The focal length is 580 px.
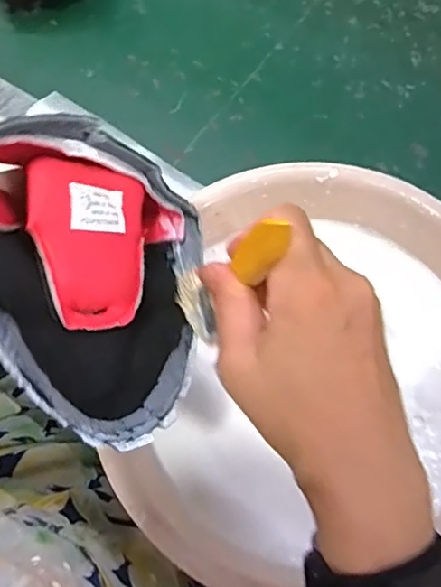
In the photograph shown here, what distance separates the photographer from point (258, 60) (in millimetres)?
682

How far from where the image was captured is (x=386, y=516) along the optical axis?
0.237 metres

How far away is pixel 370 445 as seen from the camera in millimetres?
245

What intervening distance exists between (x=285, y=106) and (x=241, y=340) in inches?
18.41

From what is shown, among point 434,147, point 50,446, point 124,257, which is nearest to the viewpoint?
point 124,257

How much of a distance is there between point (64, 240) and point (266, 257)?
113 mm

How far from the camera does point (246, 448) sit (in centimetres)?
44.1

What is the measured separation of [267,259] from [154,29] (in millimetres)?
563

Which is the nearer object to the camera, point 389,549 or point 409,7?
point 389,549

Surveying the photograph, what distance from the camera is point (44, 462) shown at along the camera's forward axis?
0.543 meters

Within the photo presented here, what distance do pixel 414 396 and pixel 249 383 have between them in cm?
24.2

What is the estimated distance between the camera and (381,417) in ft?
0.821

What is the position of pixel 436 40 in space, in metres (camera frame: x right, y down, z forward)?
(0.256, -0.301, 0.675)

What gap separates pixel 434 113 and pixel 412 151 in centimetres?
5.9

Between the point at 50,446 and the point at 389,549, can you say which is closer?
the point at 389,549

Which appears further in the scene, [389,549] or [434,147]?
[434,147]

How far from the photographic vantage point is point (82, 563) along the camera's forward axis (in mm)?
353

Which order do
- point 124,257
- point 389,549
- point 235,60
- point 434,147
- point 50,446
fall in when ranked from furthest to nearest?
1. point 235,60
2. point 434,147
3. point 50,446
4. point 124,257
5. point 389,549

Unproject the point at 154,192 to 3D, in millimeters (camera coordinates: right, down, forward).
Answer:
(-39, -61, 347)

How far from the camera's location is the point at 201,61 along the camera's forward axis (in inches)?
27.00

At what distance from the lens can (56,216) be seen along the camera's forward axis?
0.299 metres

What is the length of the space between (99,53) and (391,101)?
1.143ft

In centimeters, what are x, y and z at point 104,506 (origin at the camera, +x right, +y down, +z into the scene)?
(-9.5, 17.5, 48.2)
